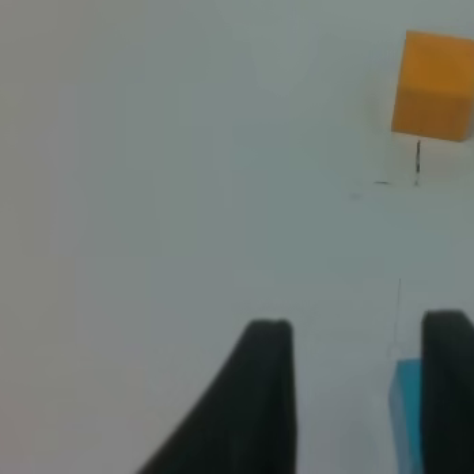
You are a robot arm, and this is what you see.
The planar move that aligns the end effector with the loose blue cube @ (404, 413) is 3.1 cm right and 15.0 cm down.
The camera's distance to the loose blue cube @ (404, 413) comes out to 33.2 cm.
